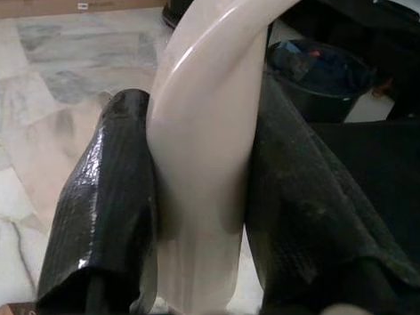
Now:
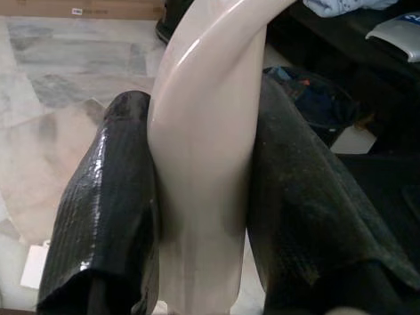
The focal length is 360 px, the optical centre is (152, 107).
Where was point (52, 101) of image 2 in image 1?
[66, 97]
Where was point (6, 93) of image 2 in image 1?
[21, 93]
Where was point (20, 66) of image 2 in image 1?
[32, 65]
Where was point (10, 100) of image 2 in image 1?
[25, 99]
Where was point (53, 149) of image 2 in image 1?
[71, 143]
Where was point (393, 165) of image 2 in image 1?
[412, 129]
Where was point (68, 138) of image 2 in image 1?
[85, 131]
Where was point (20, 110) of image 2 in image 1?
[35, 109]
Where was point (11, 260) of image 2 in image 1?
[39, 251]
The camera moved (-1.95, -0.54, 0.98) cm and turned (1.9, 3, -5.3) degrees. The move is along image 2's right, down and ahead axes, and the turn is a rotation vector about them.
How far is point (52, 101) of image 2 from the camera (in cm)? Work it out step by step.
Same point in image 1: (66, 97)
Lens distortion: small
Corrected for the turn = (66, 97) rotated by (-1.9, -3, 5.3) degrees = (47, 100)
Shift in x = 47 - 52 = -5 px, too small to triangulate
Estimated depth ≈ 118.8 cm
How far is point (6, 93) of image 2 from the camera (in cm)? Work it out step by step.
Same point in image 1: (21, 93)
Lens distortion: small
Corrected for the turn = (21, 93) rotated by (-1.9, -3, 5.3) degrees = (1, 92)
Shift in x = 1 - 6 = -5 px, too small to triangulate
Estimated depth ≈ 118.9 cm
